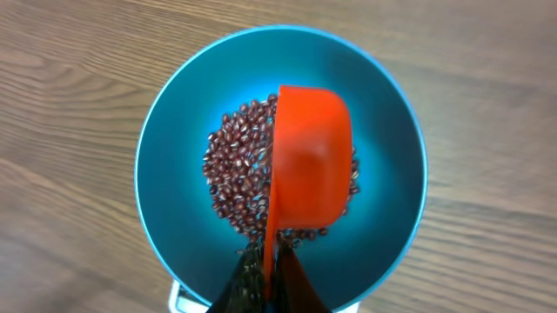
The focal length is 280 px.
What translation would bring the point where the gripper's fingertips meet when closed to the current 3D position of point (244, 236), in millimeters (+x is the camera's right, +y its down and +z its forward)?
(-24, 25, 115)

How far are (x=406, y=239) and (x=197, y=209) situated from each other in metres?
0.14

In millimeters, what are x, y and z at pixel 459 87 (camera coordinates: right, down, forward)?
(157, -58, 241)

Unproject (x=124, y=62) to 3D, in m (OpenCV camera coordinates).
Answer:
(-0.163, -0.101, 0.302)

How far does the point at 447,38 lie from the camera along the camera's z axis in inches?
9.70

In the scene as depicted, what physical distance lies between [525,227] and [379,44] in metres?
0.19

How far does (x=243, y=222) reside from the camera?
0.683ft

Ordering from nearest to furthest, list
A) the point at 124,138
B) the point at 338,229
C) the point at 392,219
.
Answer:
the point at 392,219 < the point at 338,229 < the point at 124,138

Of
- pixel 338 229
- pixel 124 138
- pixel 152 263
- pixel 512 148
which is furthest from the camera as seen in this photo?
pixel 124 138

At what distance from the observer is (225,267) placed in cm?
18.8

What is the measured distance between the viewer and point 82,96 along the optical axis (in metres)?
0.31

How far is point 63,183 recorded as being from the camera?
299 millimetres

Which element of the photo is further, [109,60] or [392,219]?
[109,60]

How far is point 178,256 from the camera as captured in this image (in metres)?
0.17

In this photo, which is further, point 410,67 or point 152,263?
point 152,263

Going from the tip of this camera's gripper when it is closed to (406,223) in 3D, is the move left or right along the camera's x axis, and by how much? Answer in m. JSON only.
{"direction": "right", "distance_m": 0.068}

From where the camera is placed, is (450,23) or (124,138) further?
(124,138)

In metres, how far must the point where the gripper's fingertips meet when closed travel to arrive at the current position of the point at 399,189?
0.10

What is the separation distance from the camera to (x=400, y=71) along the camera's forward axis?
0.823 ft

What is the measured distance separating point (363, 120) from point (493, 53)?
149mm

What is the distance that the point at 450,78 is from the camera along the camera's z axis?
243mm

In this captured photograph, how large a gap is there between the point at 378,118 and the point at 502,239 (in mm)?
155

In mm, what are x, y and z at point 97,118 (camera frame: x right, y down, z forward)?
(-192, -39, 301)

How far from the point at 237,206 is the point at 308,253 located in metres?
0.06

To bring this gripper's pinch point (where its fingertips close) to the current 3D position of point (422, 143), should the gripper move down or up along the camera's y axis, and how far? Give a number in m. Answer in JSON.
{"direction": "up", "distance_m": 0.041}

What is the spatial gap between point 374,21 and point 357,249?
204mm

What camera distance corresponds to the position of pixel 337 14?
0.27 meters
